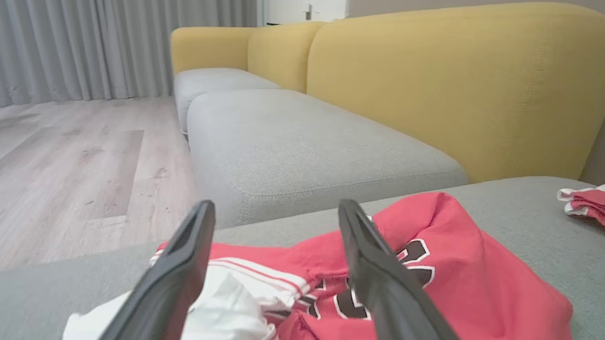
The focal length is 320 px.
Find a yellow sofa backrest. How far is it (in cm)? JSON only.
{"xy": [485, 79], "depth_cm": 69.3}
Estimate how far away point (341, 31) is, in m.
1.287
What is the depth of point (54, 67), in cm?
292.0
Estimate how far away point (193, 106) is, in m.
1.331
